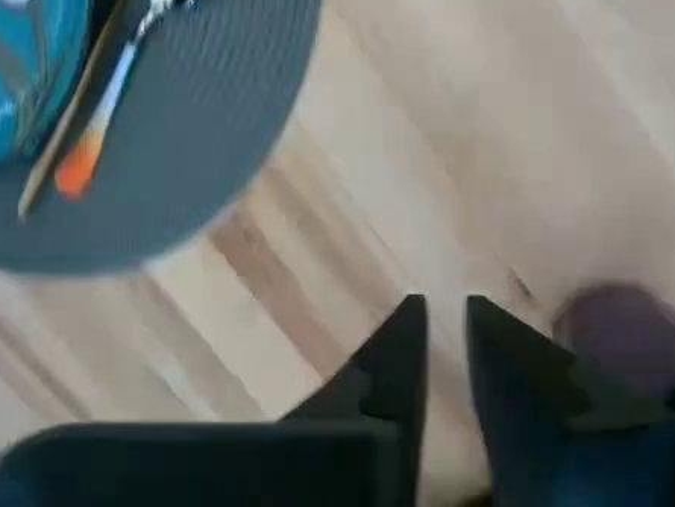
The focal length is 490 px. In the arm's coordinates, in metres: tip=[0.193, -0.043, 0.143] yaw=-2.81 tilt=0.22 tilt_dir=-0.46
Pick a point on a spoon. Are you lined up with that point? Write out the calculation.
Spoon: pixel (75, 173)
Where the gripper would land: (470, 213)
Offset right in the picture ≈ -0.222 m
Offset up in the picture ≈ 0.019 m
Picture right, in the arm's axes = (cos(yaw), sin(yaw)) = (cos(-2.81), sin(-2.81)) = (-0.946, -0.326)
Picture up, in the arm's axes = (-sin(yaw), cos(yaw)) = (0.326, -0.946)
Move = offset right × picture right + offset up × picture up = -0.222 × (-0.946, -0.326) + 0.019 × (0.326, -0.946) = (0.216, 0.054) m
Target = tip + move = (0.193, -0.043) + (0.216, 0.054) = (0.409, 0.011) m
Length of the move = √(0.216² + 0.054²) = 0.223 m
Lined up (within 0.02 m)? 0.223 ≥ 0.02, so no
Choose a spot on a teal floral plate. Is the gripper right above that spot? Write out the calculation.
Teal floral plate: pixel (3, 6)
Where the gripper would land: (470, 213)
Offset right in the picture ≈ -0.241 m
Offset up in the picture ≈ 0.105 m
Picture right, in the arm's axes = (cos(yaw), sin(yaw)) = (cos(-2.81), sin(-2.81)) = (-0.946, -0.326)
Picture up, in the arm's axes = (-sin(yaw), cos(yaw)) = (0.326, -0.946)
Move = offset right × picture right + offset up × picture up = -0.241 × (-0.946, -0.326) + 0.105 × (0.326, -0.946) = (0.262, -0.021) m
Target = tip + move = (0.193, -0.043) + (0.262, -0.021) = (0.455, -0.064) m
Length of the move = √(0.262² + (-0.021)²) = 0.263 m
Lined up (within 0.02 m)? 0.263 ≥ 0.02, so no
